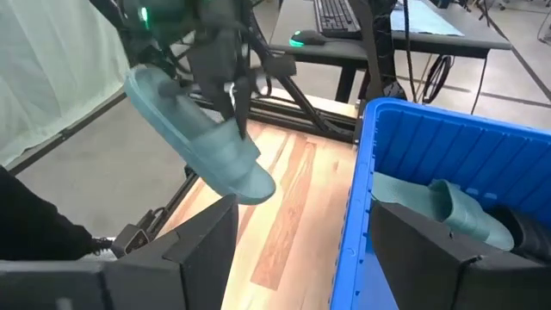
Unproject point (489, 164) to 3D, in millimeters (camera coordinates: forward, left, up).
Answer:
(477, -369, -15)

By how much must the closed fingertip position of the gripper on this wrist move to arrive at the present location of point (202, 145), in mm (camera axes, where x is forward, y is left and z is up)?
(232, 100, 31)

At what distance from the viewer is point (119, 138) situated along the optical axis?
6.288ft

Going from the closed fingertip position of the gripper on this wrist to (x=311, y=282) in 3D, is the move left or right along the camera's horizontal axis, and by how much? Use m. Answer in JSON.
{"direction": "right", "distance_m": 0.046}

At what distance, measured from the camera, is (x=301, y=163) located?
646 mm

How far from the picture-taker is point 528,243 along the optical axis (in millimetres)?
444

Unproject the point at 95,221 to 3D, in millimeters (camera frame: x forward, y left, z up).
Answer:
(1433, 932, -339)

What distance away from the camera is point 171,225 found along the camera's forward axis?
0.508 meters

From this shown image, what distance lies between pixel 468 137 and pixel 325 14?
88.1cm

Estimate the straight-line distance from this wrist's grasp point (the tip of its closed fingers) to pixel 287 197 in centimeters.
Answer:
46.6

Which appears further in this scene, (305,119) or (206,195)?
(305,119)

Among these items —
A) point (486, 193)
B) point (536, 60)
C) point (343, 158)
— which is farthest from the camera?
point (536, 60)

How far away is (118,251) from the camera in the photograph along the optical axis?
0.422m

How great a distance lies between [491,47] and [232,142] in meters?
0.951

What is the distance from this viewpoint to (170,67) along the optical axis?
0.333m

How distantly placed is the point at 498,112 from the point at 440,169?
2.510 m

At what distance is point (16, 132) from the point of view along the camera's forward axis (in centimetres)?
173.2

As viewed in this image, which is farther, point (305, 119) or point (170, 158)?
point (170, 158)

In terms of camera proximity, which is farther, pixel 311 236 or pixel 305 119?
pixel 305 119

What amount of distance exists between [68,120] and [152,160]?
31.83 inches

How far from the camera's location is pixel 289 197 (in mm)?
570

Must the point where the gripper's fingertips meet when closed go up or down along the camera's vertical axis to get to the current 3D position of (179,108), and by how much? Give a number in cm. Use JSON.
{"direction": "up", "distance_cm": 7.7}

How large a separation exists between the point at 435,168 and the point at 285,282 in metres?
0.339

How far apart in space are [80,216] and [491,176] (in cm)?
172.7

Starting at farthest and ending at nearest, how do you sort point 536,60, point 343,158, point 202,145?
point 536,60, point 343,158, point 202,145

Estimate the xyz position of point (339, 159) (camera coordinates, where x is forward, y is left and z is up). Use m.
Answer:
(0.660, -0.150, -0.008)

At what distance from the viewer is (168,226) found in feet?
1.660
